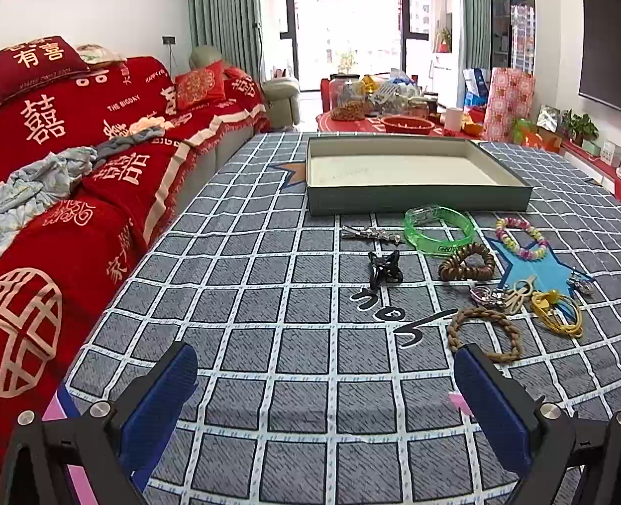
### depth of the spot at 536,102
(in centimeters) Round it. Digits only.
199

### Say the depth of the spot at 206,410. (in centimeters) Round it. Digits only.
16

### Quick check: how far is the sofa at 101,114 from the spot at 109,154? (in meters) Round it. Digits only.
0.50

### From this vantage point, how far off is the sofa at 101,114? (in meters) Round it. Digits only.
1.25

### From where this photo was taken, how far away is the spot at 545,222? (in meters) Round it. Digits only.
0.31

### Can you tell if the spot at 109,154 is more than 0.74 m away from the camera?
Yes

